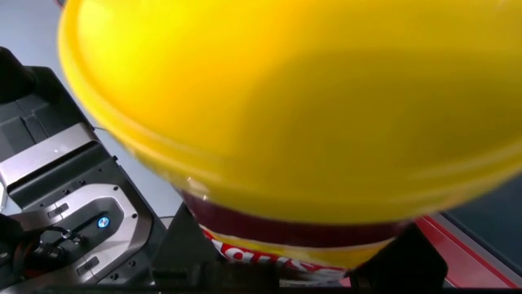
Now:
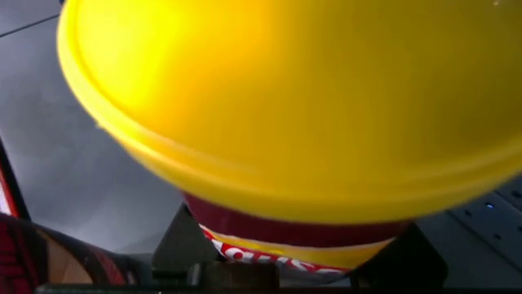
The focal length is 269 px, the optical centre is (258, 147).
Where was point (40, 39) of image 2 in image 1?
out of view
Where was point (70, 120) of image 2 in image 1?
out of view
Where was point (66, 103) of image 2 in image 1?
out of view
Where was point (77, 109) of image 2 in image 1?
out of view
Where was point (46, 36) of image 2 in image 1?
out of view
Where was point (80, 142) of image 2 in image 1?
out of view
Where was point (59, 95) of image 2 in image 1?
out of view
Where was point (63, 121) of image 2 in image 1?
out of view
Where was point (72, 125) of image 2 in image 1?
out of view
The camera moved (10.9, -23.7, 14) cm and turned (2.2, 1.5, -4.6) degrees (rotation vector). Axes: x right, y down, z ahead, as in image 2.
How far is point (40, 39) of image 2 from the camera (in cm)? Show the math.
Match in image 1: out of view, so can't triangulate
Estimated depth ≈ 36.2 cm
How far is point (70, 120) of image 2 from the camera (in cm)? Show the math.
Match in image 1: out of view, so can't triangulate
Estimated depth ≈ 28.7 cm
